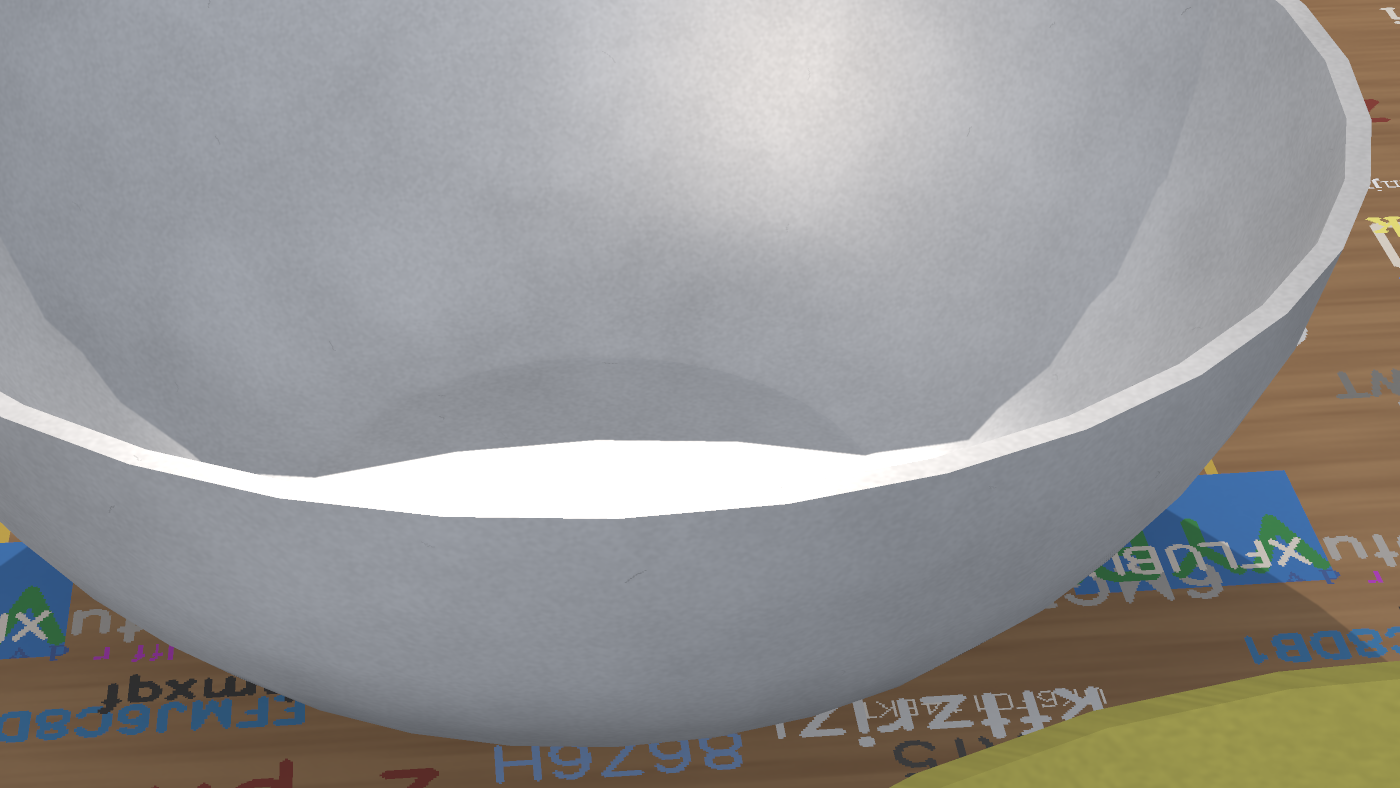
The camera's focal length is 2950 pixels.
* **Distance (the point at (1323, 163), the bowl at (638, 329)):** 116mm
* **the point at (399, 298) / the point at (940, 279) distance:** 80mm
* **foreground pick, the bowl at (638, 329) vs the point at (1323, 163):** the point at (1323, 163)
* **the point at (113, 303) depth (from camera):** 411mm
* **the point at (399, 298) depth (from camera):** 439mm
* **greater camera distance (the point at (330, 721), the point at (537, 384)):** the point at (537, 384)
